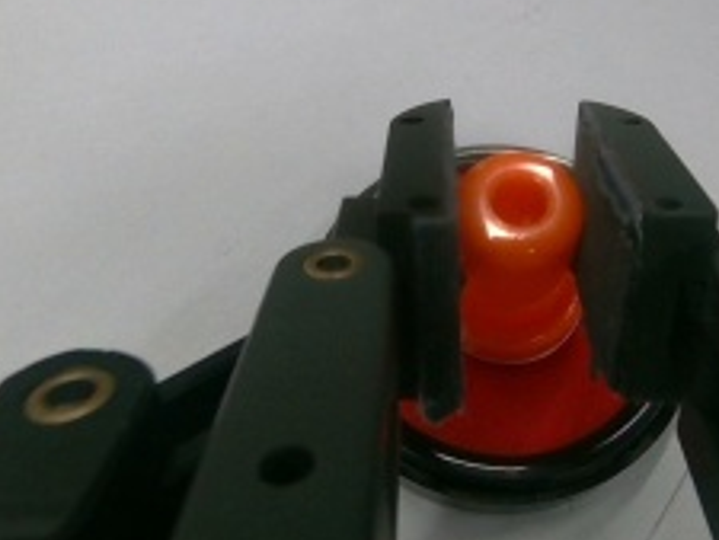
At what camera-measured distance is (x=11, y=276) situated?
0.145 meters

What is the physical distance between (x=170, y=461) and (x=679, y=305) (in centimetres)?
5.6

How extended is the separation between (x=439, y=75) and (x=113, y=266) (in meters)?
0.082

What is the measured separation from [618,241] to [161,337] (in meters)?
0.089

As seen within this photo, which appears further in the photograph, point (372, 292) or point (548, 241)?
point (548, 241)

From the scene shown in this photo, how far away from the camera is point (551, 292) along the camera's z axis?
99mm

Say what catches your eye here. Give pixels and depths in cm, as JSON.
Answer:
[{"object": "orange knob", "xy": [519, 218], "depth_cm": 9.8}]

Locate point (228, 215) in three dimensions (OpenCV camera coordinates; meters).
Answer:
(-0.026, -0.011, 0.148)

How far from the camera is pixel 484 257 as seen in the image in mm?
96

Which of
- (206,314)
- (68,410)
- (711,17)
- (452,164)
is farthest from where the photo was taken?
(711,17)

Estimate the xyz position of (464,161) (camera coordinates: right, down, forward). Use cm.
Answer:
(2.0, -2.0, 12.8)

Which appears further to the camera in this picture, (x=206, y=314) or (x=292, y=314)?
(x=206, y=314)

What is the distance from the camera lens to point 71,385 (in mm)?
66

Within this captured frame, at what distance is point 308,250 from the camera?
0.257 feet

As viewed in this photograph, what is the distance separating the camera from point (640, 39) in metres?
0.163

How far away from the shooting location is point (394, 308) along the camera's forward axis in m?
0.073

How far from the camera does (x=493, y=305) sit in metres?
0.100

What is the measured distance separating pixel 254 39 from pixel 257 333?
123 millimetres
